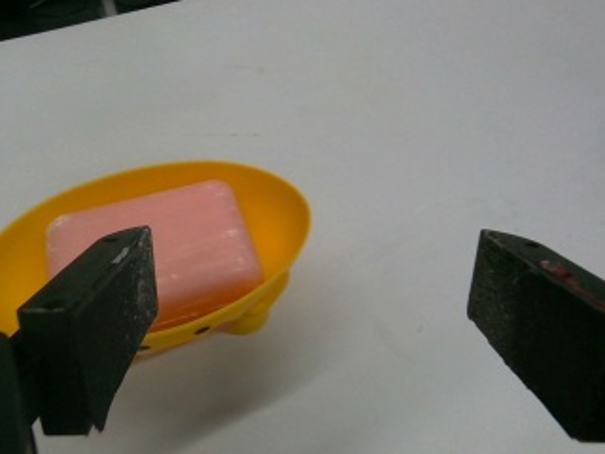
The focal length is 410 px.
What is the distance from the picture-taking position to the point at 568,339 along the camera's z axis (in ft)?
0.24

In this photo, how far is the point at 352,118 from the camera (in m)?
0.28

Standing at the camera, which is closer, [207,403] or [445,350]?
[207,403]

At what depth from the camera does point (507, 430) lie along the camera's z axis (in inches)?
7.10

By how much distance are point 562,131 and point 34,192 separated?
13.55 inches

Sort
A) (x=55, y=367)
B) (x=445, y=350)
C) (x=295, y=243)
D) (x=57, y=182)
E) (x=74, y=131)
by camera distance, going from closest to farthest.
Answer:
(x=55, y=367) < (x=295, y=243) < (x=445, y=350) < (x=57, y=182) < (x=74, y=131)

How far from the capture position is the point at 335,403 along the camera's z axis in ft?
0.59

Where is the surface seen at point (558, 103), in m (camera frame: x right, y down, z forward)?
(0.188, -0.091, 0.315)

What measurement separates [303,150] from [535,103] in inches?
7.18

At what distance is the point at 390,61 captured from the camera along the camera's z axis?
326mm

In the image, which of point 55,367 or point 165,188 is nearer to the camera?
point 55,367

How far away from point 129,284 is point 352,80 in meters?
0.27

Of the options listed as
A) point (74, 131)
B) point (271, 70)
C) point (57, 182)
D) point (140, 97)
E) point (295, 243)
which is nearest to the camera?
point (295, 243)

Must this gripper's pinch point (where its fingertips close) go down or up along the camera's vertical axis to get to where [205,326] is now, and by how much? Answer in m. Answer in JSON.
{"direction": "down", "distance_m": 0.027}

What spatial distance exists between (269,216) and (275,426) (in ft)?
0.29

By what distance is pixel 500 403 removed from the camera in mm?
186

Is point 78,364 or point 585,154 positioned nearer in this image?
point 78,364

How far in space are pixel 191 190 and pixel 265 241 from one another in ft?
0.13

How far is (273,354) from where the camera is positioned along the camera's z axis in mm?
187

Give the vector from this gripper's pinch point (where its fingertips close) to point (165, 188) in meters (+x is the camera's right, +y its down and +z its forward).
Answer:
(-0.061, -0.024, 0.061)

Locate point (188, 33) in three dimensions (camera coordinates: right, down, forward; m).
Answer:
(-0.093, -0.157, 0.326)

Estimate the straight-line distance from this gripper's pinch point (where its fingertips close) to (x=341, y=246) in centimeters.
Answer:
11.2

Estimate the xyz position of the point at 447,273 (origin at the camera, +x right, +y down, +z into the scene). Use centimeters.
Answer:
(7.6, 2.4, 22.2)

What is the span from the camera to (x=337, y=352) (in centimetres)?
19.1

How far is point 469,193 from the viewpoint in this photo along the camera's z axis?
25.5 centimetres

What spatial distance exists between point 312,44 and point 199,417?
283 millimetres

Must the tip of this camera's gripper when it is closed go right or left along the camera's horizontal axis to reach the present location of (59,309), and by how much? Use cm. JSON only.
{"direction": "left", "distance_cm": 3.8}
